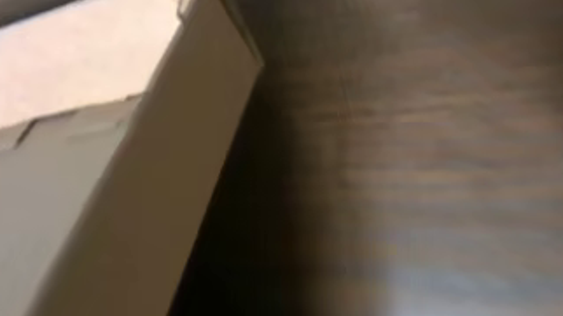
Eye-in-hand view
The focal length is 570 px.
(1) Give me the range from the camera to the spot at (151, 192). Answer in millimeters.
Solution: 146 millimeters.
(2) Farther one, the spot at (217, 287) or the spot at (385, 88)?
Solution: The spot at (217, 287).
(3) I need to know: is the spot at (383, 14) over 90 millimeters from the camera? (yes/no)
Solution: Yes.
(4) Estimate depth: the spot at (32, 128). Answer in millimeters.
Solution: 241 millimeters.
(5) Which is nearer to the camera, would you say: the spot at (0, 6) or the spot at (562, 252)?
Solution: The spot at (562, 252).
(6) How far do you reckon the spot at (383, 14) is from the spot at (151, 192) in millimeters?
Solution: 95 millimeters.
